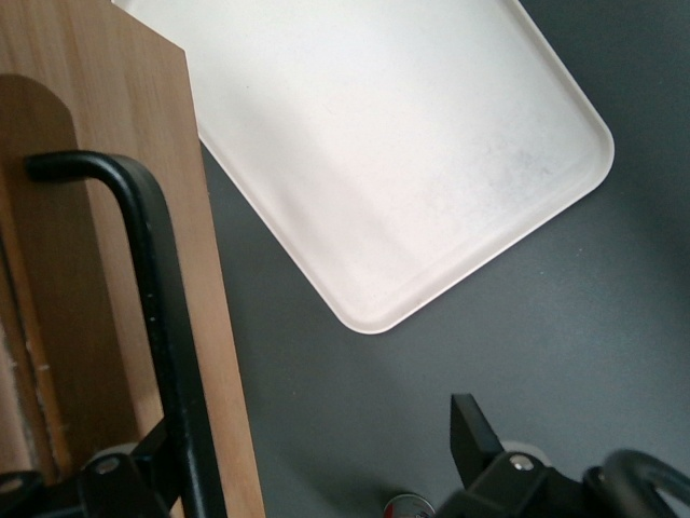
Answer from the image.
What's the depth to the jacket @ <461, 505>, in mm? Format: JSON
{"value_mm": null}
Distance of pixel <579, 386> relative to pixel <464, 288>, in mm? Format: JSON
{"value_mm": 138}
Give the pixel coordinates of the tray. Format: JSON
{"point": [410, 162]}
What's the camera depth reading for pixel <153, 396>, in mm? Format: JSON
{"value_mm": 151}
